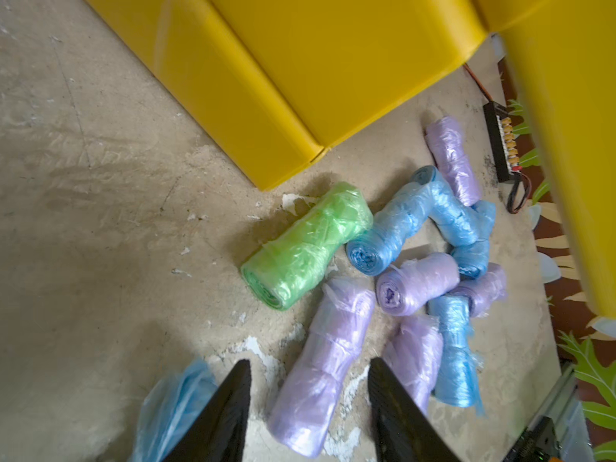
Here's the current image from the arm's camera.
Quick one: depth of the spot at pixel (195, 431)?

Depth: 6.4 cm.

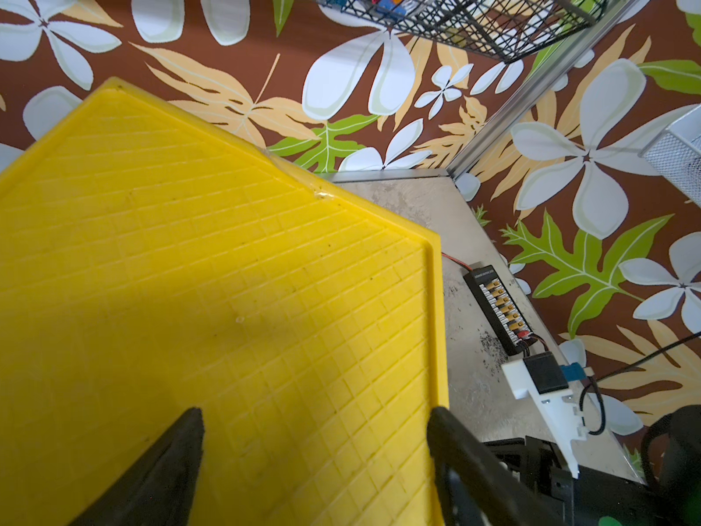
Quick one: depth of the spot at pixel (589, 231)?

Depth: 58.3 cm.

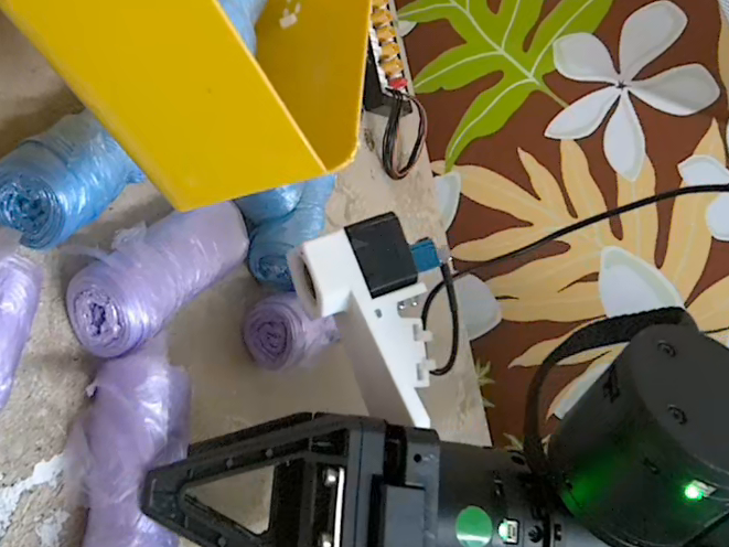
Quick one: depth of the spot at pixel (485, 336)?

Depth: 80.6 cm.

